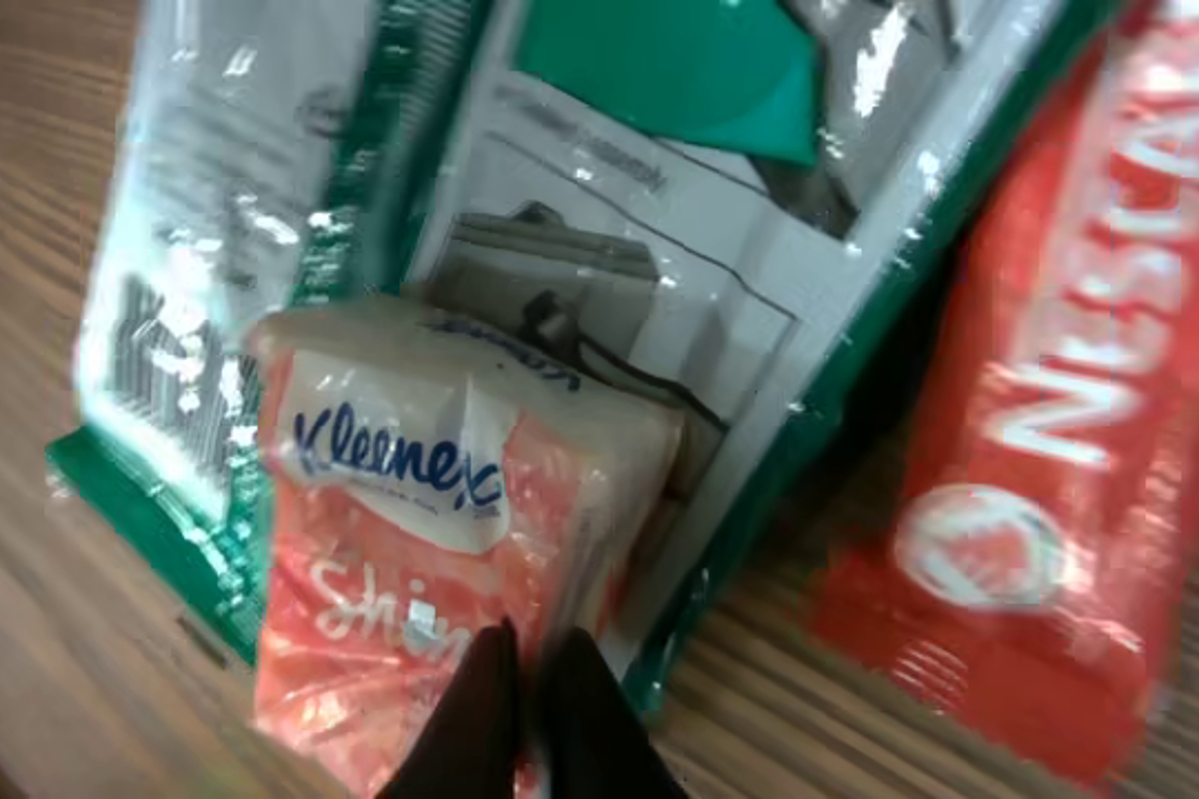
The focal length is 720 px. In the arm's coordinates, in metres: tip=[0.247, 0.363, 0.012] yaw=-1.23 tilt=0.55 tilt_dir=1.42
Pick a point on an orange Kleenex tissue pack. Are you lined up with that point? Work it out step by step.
Orange Kleenex tissue pack: pixel (431, 533)
Spot straight below the gripper: (569, 627)
Gap right in the image ≈ -0.009 m
Gap up in the image ≈ 0.018 m
Image right, in the arm's axes = (cos(yaw), sin(yaw)) = (cos(-1.23), sin(-1.23)) = (0.334, -0.942)
Image up, in the arm's axes = (-sin(yaw), cos(yaw)) = (0.942, 0.334)
Move = gap right * image right + gap up * image up = -0.009 * (0.334, -0.942) + 0.018 * (0.942, 0.334) = (0.014, 0.014) m
Target = tip + move = (0.247, 0.363) + (0.014, 0.014) = (0.261, 0.377) m
Distance to move = sqrt(0.014^2 + 0.014^2) = 0.01980 m
Lined up (within 0.02 m)? 0.01980 < 0.02, so yes
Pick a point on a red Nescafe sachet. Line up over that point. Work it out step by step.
Red Nescafe sachet: pixel (1075, 422)
Spot straight below the gripper: (569, 627)
Gap right in the image ≈ 0.055 m
Gap up in the image ≈ 0.037 m
Image right, in the arm's axes = (cos(yaw), sin(yaw)) = (cos(-1.23), sin(-1.23)) = (0.334, -0.942)
Image up, in the arm's axes = (-sin(yaw), cos(yaw)) = (0.942, 0.334)
Move = gap right * image right + gap up * image up = 0.055 * (0.334, -0.942) + 0.037 * (0.942, 0.334) = (0.053, -0.039) m
Target = tip + move = (0.247, 0.363) + (0.053, -0.039) = (0.300, 0.324) m
Distance to move = sqrt(0.053^2 + (-0.039)^2) = 0.066 m
Lined up before the move (within 0.02 m)? 0.066 >= 0.02, so no
